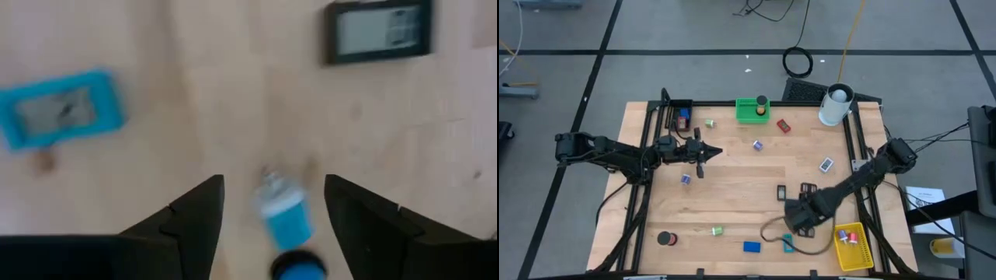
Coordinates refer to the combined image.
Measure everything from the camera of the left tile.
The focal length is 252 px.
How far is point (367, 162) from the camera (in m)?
0.18
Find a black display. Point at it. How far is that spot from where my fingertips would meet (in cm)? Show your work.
Where the fingertips would meet: at (274, 183), depth ≈ 10.9 cm
Black display: at (377, 32), depth ≈ 14.4 cm
Ahead = object depth − fingertip depth = 14.4 − 10.9 = 3.5 cm
Right of the fingertips ≈ 6.3 cm
Down from the fingertips ≈ -8.1 cm
Distance = √(ahead² + right² + down²) = √(3.5² + 6.3² + (-8.1)²) = 10.8 cm
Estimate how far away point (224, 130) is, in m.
0.16
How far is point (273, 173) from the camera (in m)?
0.17
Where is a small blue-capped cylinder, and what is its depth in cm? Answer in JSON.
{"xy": [283, 214], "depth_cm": 15.1}
